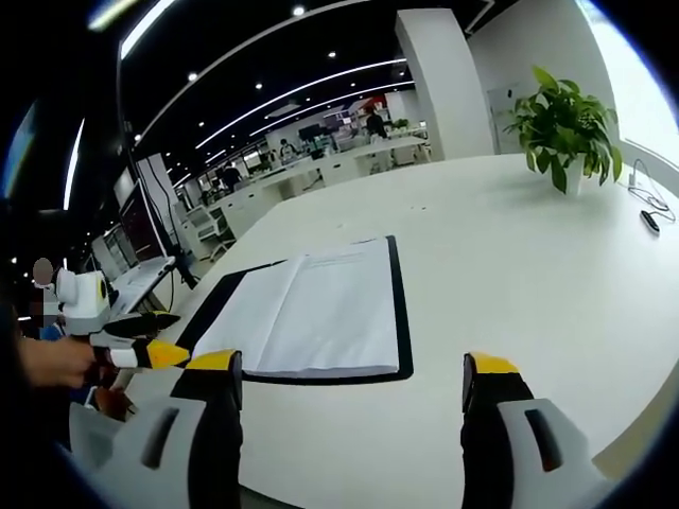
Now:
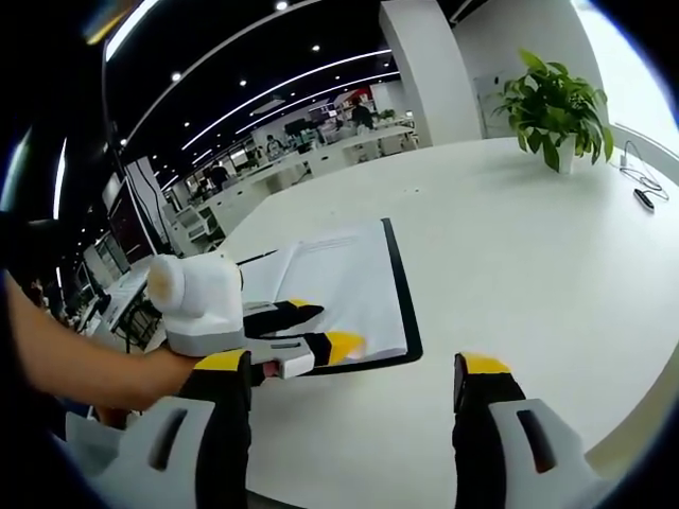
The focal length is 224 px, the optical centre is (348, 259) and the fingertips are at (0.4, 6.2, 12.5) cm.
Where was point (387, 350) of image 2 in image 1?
[381, 367]
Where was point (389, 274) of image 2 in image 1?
[389, 292]
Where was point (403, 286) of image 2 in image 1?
[401, 305]
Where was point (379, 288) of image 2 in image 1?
[378, 305]
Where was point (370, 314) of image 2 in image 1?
[369, 329]
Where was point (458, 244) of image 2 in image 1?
[459, 265]
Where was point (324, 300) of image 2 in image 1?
[326, 314]
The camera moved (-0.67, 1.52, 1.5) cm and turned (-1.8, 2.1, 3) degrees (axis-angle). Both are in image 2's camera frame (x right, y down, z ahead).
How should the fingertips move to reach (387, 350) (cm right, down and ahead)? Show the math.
Match in image 1: (381, 367)
Lens distortion: small
With the camera's turn undone = (381, 367) rotated by (1.8, -2.1, -3) degrees = (378, 356)
Disparity in x = 378 - 387 = -9 px, too small to triangulate
Depth ≈ 20.9 cm
Right of the camera ≈ 3.9 cm
Down from the camera ≈ 9.2 cm
From the fingertips = (right, down, depth) - fingertips = (3.9, 9.2, 20.9) - (0.4, 6.2, 12.5) = (3.5, 3.0, 8.4) cm
Between the fingers? no
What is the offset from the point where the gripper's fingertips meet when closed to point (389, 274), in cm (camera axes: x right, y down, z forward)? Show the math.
Match in image 1: (389, 292)
Lens distortion: small
With the camera's turn undone = (389, 292) rotated by (1.8, -2.1, -3) degrees = (382, 283)
Disparity in y = 283 - 274 = 9 px, too small to triangulate
Depth ≈ 30.3 cm
Right of the camera ≈ 5.7 cm
Down from the camera ≈ 2.0 cm
From the fingertips = (right, down, depth) - fingertips = (5.7, 2.0, 30.3) - (0.4, 6.2, 12.5) = (5.3, -4.2, 17.8) cm
Between the fingers? no
